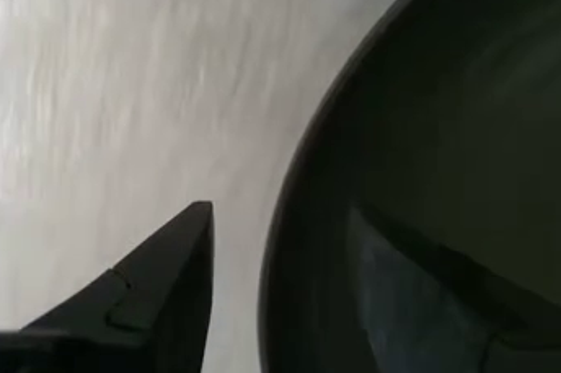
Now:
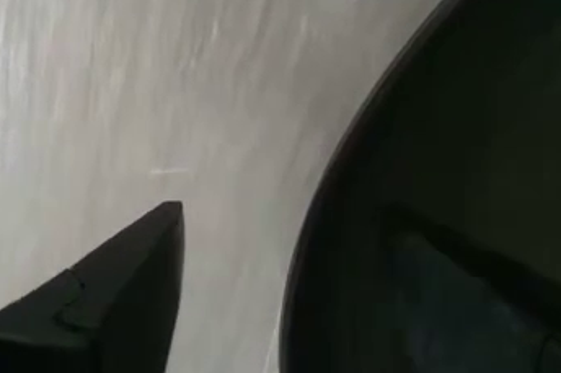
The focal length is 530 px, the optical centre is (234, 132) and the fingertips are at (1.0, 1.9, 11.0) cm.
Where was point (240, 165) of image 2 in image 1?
[228, 186]
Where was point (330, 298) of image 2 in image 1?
[308, 303]
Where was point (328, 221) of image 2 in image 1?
[293, 223]
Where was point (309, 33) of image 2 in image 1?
[277, 74]
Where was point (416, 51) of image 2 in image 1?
[358, 64]
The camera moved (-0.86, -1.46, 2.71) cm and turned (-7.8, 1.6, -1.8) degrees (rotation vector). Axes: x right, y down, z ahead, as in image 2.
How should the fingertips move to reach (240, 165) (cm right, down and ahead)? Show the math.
Match in image 1: (228, 186)
Lens distortion: small
With the camera's turn undone = (228, 186) rotated by (7.8, -1.6, 1.8) degrees = (213, 113)
Disparity in y = 113 - 165 = -52 px
Pixels from centre = 113 - 132 = -19 px
Depth = (focal length × move down - pixels from centre × move ahead) / disparity = (530 × (-1.46) - (-19) × 2.71) / (-52) = (-773.8 - (-51.49)) / (-52) = -722.31 / (-52) = 13.9 cm
Right of the camera = (x - centre x) × depth / focal length = (240 - 234) × 13.9 / 530 = 0.2 cm
Down from the camera = (y - centre y) × depth / focal length = (165 - 132) × 13.9 / 530 = 0.9 cm
From the fingertips = (right, down, depth) - fingertips = (0.2, 0.9, 13.9) - (1.0, 1.9, 11.0) = (-0.8, -1.0, 2.9) cm
If I closed now, would that point be between the fingertips? no
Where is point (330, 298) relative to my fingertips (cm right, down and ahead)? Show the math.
Match in image 1: (308, 303)
Lens distortion: small
With the camera's turn undone = (308, 303) rotated by (7.8, -1.6, 1.8) degrees = (287, 228)
Disparity in y = 228 - 298 = -70 px
Pixels from centre = 228 - 132 = 96 px
Depth = (focal length × move down - pixels from centre × move ahead) / disparity = (530 × (-1.46) - 96 × 2.71) / (-70) = (-773.8 - 260.16) / (-70) = -1033.96 / (-70) = 14.8 cm
Right of the camera = (x - centre x) × depth / focal length = (330 - 234) × 14.8 / 530 = 2.7 cm
Down from the camera = (y - centre y) × depth / focal length = (298 - 132) × 14.8 / 530 = 4.6 cm
From the fingertips = (right, down, depth) - fingertips = (2.7, 4.6, 14.8) - (1.0, 1.9, 11.0) = (1.7, 2.7, 3.8) cm
If I closed now, would that point be between the fingertips? no
